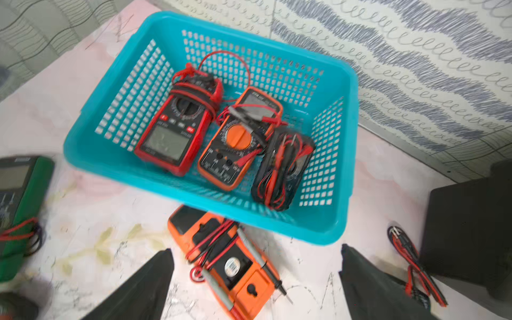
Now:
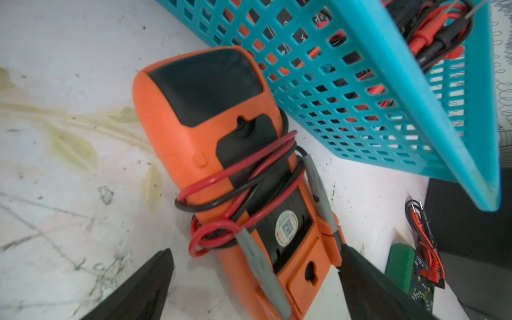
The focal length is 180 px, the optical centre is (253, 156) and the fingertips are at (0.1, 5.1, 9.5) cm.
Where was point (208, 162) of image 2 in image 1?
[190, 244]
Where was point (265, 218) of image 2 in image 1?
[217, 263]
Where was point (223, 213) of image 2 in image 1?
[198, 263]
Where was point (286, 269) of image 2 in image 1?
[234, 288]
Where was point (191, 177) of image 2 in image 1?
[186, 251]
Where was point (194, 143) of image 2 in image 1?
[185, 239]
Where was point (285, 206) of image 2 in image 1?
[230, 256]
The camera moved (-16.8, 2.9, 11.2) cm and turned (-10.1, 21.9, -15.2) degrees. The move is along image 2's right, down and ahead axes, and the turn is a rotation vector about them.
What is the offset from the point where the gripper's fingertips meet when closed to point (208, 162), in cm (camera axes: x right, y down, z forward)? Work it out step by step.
In image 1: (190, 244)
Lens distortion: small
Corrected for the turn = (190, 244) rotated by (10.1, -21.9, 15.2) degrees = (81, 192)
Parallax in x = 81 − 208 = -127 px
Pixels from centre = 81 − 253 = -172 px
Depth = (focal length × move right − pixels from centre × move ahead) ÷ parallax = (180 × (-16.8) − (-172) × 11.2) ÷ (-127) = (-3024 − (-1926.4)) ÷ (-127) = -1097.6 ÷ (-127) = 8.6 cm
Right of the camera = (x − centre x) × depth ÷ focal length = (208 − 253) × 8.6 ÷ 180 = -2.1 cm
Down from the camera = (y − centre y) × depth ÷ focal length = (162 − 156) × 8.6 ÷ 180 = 0.3 cm
Offset = (right, down, depth) − fingertips = (-2.1, 0.3, 8.6) − (0.1, 5.1, 9.5) = (-2.2, -4.8, -0.9) cm
Between the fingers? no
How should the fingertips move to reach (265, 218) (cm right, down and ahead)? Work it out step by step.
In image 1: (217, 263)
Lens distortion: small
Corrected for the turn = (217, 263) rotated by (10.1, -21.9, 15.2) degrees = (115, 216)
Parallax in x = 115 − 265 = -150 px
Pixels from centre = 115 − 253 = -138 px
Depth = (focal length × move right − pixels from centre × move ahead) ÷ parallax = (180 × (-16.8) − (-138) × 11.2) ÷ (-150) = (-3024 − (-1545.6)) ÷ (-150) = -1478.4 ÷ (-150) = 9.9 cm
Right of the camera ≈ 0.7 cm
Down from the camera ≈ 3.2 cm
Offset = (right, down, depth) − fingertips = (0.7, 3.2, 9.9) − (0.1, 5.1, 9.5) = (0.6, -1.9, 0.4) cm
Between the fingers? maybe
